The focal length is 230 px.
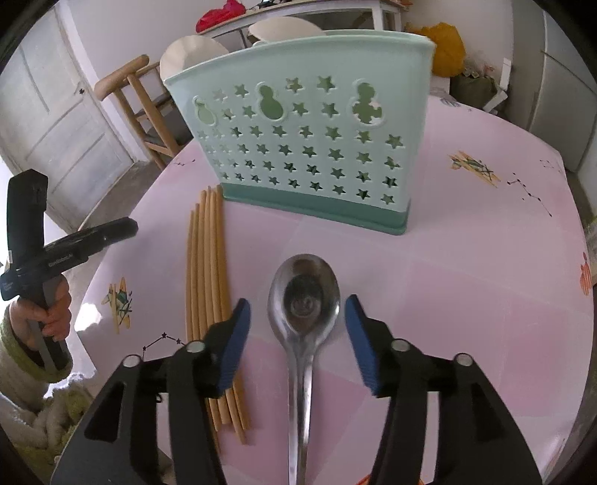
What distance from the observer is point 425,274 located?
16.7 centimetres

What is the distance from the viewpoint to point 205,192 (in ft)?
0.88

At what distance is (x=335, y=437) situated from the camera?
0.12 meters

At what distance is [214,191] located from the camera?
26.3cm

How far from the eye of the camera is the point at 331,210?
0.619 ft

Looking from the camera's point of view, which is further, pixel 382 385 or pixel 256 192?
pixel 256 192

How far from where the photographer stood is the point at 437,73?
0.93 meters

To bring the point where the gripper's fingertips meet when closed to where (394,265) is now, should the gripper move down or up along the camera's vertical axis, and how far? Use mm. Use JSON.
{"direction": "up", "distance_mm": 21}

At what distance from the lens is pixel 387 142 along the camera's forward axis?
0.11 meters

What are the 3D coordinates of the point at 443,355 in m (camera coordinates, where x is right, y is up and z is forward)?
(0.109, -0.081, 0.131)

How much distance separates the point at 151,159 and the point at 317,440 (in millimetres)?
1959

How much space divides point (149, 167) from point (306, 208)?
1.72m

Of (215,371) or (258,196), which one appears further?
(258,196)

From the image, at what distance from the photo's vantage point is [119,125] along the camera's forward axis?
1.17 metres

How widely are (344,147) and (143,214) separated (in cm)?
30.3

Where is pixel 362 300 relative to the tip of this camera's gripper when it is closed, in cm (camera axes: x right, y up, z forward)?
(5.0, -0.5, 4.0)

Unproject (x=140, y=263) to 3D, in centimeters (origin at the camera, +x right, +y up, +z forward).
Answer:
(-19.1, -2.0, 23.7)

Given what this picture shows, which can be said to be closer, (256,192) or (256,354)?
(256,354)

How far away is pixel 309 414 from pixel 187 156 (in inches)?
15.82

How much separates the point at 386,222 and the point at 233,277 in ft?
0.46

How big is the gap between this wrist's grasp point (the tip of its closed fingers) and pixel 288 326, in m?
0.03

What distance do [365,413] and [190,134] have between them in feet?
2.35

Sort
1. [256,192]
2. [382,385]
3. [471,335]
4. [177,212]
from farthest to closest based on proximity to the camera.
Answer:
[177,212], [256,192], [471,335], [382,385]

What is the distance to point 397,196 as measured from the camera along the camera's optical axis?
14.4 centimetres

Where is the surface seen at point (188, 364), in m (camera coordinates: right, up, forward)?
(-0.038, -0.042, 0.068)

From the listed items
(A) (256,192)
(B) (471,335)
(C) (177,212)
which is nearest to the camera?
(B) (471,335)

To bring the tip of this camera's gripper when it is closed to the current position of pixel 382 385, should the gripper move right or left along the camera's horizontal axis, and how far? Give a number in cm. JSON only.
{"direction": "right", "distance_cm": 2.9}
